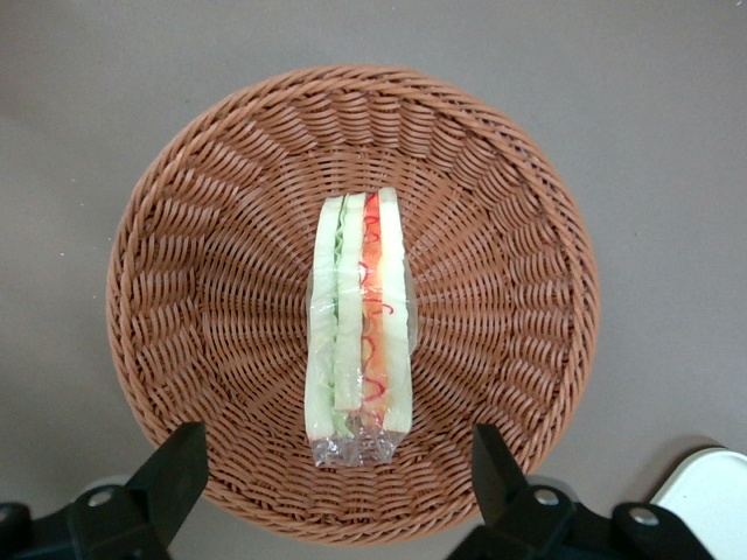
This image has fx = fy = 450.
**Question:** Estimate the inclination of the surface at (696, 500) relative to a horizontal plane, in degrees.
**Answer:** 0°

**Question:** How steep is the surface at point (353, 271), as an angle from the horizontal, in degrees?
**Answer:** 41°

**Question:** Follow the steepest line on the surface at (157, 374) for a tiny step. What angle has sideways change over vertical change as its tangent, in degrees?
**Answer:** 32°

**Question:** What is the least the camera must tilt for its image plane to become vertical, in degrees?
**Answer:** 82°

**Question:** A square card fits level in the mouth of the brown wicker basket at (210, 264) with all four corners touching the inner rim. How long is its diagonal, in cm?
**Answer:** 27.3 cm

